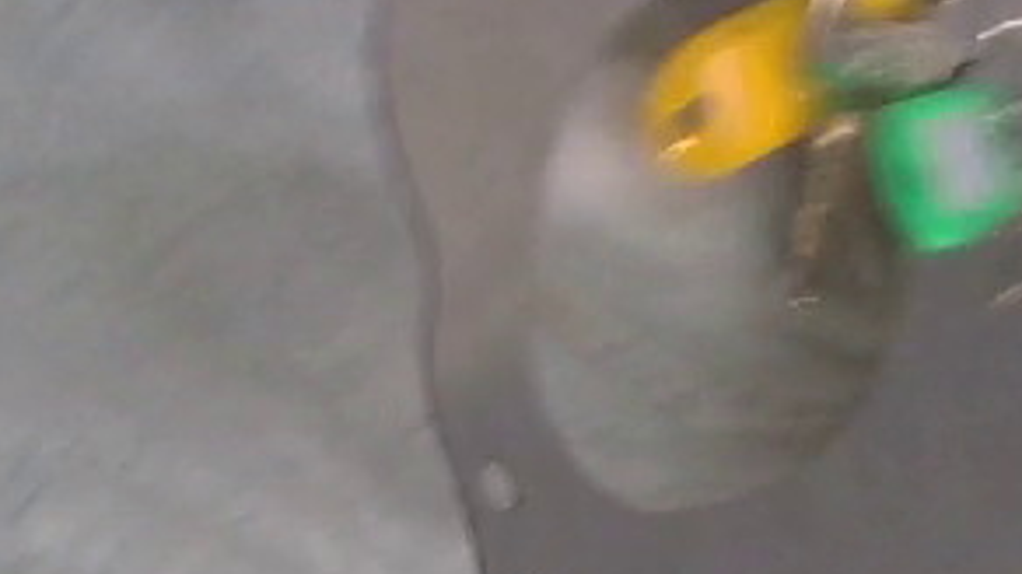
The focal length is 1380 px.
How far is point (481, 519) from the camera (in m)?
0.190
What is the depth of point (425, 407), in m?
0.187
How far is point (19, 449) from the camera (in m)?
0.162
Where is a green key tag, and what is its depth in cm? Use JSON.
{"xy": [946, 166], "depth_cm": 19.3}
